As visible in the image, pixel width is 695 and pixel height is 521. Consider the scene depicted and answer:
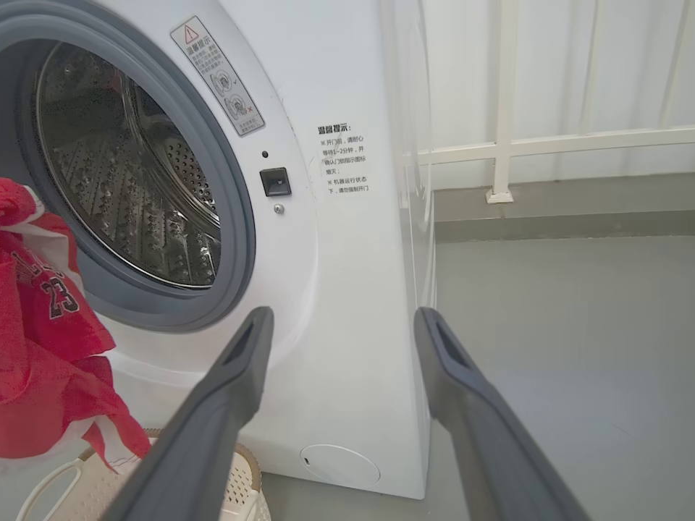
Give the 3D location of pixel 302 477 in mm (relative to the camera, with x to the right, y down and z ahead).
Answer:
(-62, 304, 489)

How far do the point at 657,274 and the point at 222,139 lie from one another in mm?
885

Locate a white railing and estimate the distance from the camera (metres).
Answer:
[499, 145], 0.891 metres

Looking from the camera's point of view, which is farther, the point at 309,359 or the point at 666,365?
the point at 666,365

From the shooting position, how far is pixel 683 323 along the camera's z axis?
626 millimetres

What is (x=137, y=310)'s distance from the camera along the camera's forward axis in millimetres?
400

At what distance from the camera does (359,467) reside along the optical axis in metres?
0.43

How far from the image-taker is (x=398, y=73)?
21.1 centimetres

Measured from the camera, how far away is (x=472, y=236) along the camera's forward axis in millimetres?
943

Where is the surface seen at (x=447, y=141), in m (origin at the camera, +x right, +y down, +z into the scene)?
(0.259, -0.309, 0.925)

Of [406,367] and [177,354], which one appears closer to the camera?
[406,367]

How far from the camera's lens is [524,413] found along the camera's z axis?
21.46 inches

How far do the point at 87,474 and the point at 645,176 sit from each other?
135.1 centimetres

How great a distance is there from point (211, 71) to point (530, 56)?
0.83m

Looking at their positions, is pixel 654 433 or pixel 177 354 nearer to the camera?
pixel 177 354

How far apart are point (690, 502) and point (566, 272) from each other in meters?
0.48

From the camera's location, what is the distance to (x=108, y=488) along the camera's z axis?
1.556 ft

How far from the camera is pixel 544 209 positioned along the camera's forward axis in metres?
0.90
